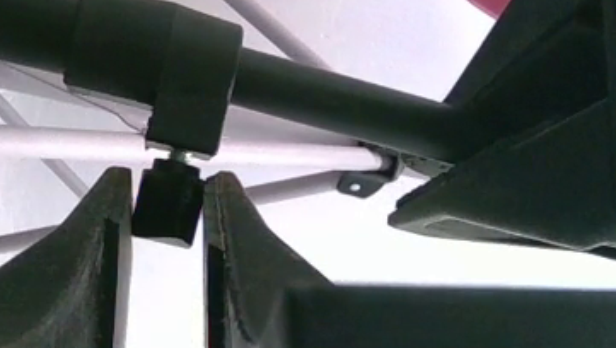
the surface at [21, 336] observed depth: 61 millimetres.
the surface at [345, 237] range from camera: 750 millimetres.
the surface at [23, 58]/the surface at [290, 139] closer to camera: The surface at [23, 58].
